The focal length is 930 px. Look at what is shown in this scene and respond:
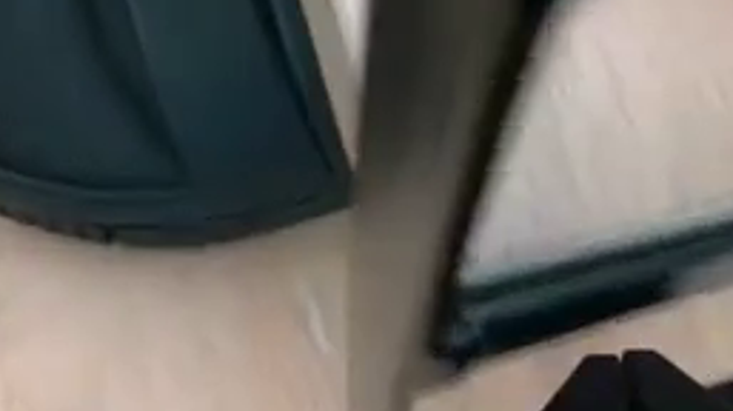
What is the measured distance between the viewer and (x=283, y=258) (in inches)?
8.12

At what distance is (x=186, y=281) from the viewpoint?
203 millimetres

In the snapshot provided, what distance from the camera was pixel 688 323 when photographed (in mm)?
203

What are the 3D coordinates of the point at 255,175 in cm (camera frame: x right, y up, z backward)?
(-1.9, 0.5, -17.3)

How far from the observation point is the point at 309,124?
0.173 meters

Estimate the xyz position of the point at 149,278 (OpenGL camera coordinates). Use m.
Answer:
(-0.044, -0.015, -0.203)

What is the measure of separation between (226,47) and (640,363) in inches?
4.14

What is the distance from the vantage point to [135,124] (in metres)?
0.185

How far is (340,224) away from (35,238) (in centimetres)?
6.2

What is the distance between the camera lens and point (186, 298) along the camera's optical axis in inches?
7.95

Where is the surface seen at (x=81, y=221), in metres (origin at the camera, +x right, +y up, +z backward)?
(-0.053, -0.003, -0.187)

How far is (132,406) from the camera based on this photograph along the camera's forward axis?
0.632 ft

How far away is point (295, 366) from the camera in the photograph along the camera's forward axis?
0.197 metres

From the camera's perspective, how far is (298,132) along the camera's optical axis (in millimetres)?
172
